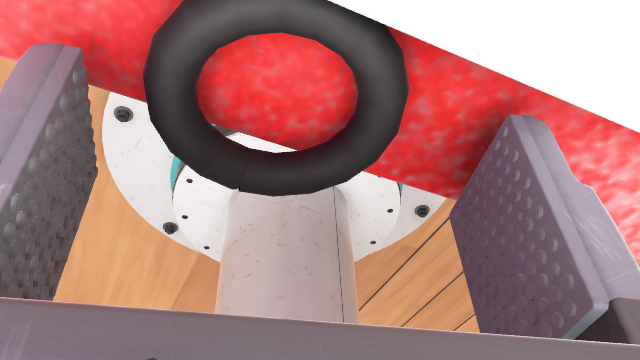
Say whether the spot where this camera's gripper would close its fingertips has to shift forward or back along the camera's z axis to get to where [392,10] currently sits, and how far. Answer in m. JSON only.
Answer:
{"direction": "back", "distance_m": 0.030}

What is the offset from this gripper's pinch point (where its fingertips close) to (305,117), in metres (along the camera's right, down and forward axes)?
(0.002, -0.007, 0.007)

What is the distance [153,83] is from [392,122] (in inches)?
2.14

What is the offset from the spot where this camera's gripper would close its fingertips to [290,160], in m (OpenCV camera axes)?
(-0.002, 0.004, 0.009)

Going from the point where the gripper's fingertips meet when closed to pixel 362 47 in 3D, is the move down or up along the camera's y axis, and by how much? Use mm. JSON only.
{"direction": "up", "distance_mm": 19}

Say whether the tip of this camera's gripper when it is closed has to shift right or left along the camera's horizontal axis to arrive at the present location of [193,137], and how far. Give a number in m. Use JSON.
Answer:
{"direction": "left", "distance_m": 0.024}

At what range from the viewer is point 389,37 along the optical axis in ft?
0.373

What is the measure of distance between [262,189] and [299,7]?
52 mm

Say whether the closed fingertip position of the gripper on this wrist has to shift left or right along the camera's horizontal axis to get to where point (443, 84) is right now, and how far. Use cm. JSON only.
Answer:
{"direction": "right", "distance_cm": 3.6}

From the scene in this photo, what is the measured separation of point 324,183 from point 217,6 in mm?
54

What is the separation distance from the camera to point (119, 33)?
0.119 m

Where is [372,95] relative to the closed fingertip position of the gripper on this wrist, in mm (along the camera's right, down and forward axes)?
(18, -10, -11)

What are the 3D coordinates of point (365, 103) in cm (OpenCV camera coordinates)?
(1.0, -1.8, 12.3)

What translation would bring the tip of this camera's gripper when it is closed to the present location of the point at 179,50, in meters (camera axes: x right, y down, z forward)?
(-0.023, -0.018, -0.022)

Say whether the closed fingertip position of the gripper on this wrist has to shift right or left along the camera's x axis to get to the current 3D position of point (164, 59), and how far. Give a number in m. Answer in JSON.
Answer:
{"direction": "left", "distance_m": 0.026}

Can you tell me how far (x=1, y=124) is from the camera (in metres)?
0.089

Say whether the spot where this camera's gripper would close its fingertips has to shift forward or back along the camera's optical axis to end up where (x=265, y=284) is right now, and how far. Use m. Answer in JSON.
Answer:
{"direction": "forward", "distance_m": 0.440}

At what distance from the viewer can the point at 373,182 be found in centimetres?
70.8

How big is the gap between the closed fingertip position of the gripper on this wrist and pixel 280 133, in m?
0.012

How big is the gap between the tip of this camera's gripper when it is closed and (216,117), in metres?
0.023
